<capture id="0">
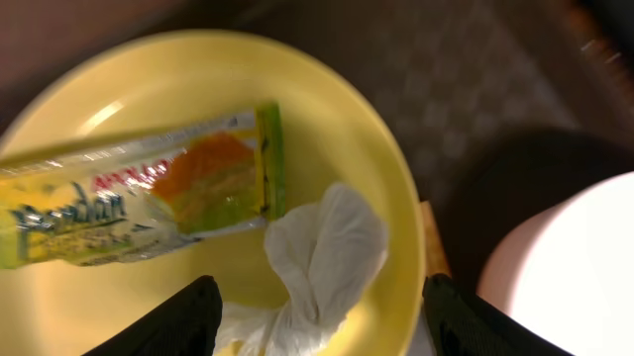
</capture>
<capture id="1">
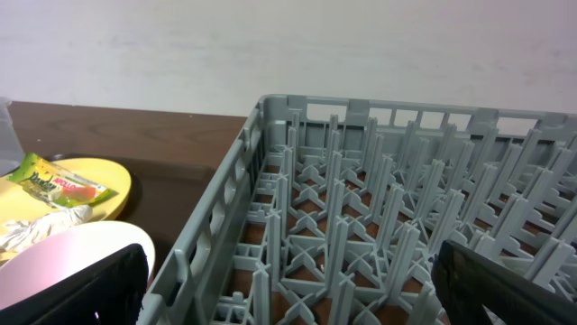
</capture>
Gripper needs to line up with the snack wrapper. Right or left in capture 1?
Left

